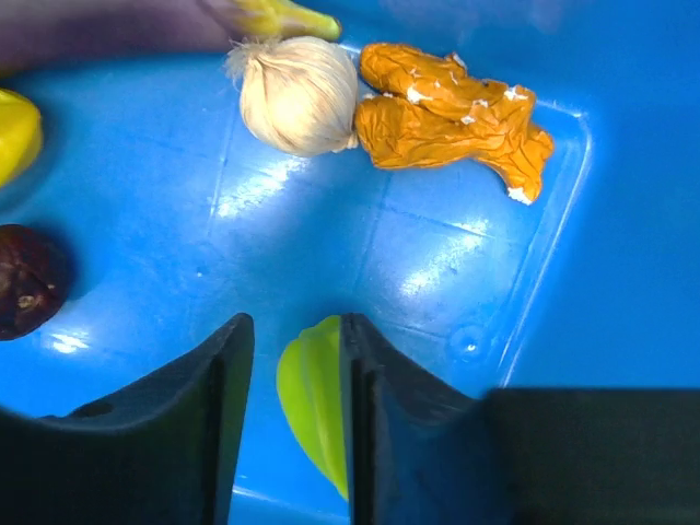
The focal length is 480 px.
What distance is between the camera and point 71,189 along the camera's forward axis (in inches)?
8.48

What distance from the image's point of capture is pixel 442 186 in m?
0.220

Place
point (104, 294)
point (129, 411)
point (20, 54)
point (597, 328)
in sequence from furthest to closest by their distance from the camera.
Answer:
point (104, 294), point (597, 328), point (20, 54), point (129, 411)

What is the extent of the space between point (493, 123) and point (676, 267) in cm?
8.4

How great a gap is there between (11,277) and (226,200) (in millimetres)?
95

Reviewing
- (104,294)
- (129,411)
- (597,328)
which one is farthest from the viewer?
(104,294)

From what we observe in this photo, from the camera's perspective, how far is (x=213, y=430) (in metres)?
0.096

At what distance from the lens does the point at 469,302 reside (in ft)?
0.768

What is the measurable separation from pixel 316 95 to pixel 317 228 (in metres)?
0.071

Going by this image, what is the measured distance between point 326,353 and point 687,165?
148 millimetres

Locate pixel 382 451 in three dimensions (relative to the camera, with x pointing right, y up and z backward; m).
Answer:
(0.005, -0.029, -0.072)

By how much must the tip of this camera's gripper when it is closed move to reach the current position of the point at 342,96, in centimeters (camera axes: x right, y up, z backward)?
(1.5, 7.9, -2.4)

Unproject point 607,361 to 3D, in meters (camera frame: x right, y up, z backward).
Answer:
(0.103, -0.040, -0.195)

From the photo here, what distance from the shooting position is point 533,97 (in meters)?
0.195

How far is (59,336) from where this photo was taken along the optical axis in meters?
0.233

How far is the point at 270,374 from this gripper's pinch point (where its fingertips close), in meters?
0.104

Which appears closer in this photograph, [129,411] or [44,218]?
[129,411]

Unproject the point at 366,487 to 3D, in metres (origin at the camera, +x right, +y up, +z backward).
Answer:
(0.003, -0.043, -0.091)

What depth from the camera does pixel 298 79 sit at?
0.167 meters

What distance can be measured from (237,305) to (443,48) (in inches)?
5.84

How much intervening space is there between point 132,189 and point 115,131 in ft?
0.088

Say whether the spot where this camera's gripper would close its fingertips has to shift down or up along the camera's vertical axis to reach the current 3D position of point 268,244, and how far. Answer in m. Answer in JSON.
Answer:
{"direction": "up", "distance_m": 0.027}

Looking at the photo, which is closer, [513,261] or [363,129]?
[363,129]

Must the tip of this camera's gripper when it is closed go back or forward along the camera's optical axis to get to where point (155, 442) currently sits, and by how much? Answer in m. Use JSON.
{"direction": "back", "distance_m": 0.087}

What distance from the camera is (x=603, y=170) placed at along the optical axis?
0.212m

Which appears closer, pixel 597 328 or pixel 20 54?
pixel 20 54

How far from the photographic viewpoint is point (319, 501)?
10.27 inches
